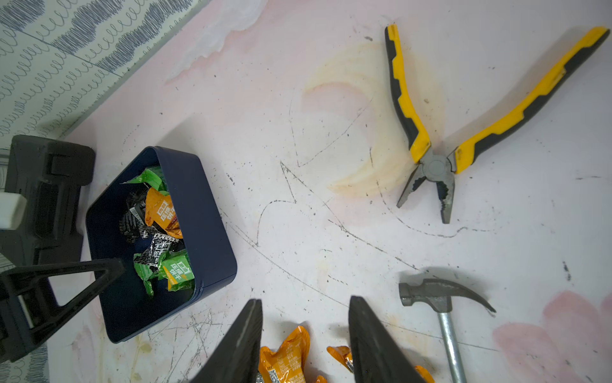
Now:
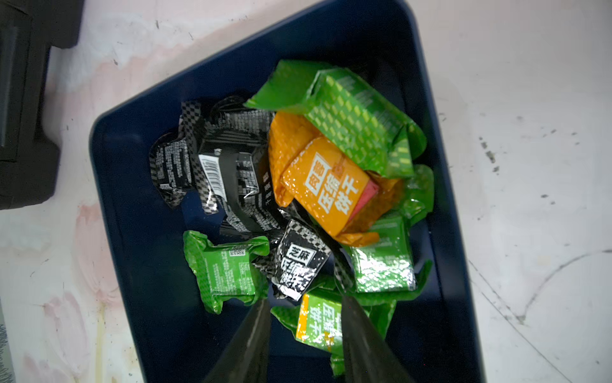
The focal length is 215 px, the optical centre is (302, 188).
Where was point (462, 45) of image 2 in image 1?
[214, 142]
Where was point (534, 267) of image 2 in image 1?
[254, 219]
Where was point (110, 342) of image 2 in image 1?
[106, 350]
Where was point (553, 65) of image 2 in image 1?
[238, 141]
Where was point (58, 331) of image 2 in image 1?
[79, 359]
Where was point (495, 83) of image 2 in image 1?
[225, 152]
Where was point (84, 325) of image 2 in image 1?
[93, 345]
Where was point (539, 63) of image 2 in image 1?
[235, 142]
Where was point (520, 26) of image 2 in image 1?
[227, 131]
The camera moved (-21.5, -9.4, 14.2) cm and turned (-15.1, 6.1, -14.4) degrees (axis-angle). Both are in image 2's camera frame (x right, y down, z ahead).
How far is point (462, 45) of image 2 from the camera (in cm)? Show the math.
In image 1: (214, 142)
Lens distortion: small, but non-square pixels can throw off triangulation
Depth ~ 11.8 cm
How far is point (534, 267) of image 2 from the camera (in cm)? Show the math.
In image 1: (254, 219)
Lens distortion: small
Without the rotation = (254, 219) rotated by (15.1, -6.1, 14.4) degrees = (230, 146)
Shift in x = 230 - 534 = -304 px
Pixels from centre = 230 - 302 = -72 px
Depth = (focal length * move right - pixels from centre * move ahead) / shift = (215 * (-21.5) - (-72) * 14.2) / (-304) = (-4622.5 - (-1022.4)) / (-304) = -3600.1 / (-304) = 11.8 cm
